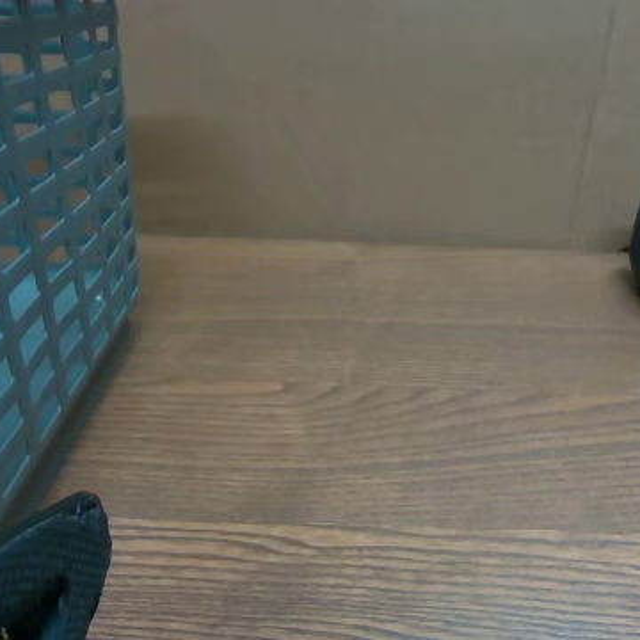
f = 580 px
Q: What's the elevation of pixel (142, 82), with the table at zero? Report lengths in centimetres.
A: Pixel (142, 82) is 15.1 cm above the table.
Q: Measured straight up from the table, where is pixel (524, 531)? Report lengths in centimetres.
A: Measured up from the table, pixel (524, 531) is at 0.0 cm.
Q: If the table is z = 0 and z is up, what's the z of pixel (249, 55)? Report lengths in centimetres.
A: Measured up from the table, pixel (249, 55) is at 17.7 cm.
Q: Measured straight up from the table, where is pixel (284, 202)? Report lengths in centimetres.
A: Pixel (284, 202) is 3.8 cm above the table.
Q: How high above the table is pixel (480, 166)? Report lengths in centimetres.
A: Pixel (480, 166) is 8.4 cm above the table.
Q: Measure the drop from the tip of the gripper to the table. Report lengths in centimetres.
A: The tool tip's height over the table is 16.7 cm.
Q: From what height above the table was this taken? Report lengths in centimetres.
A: The lens's height over the table is 24.5 cm.
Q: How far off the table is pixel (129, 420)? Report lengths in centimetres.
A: Relative to the table, the height of pixel (129, 420) is 0.0 cm.
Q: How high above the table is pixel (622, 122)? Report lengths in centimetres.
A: Pixel (622, 122) is 13.2 cm above the table.
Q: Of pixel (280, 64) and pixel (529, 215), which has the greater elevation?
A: The one that's higher is pixel (280, 64).
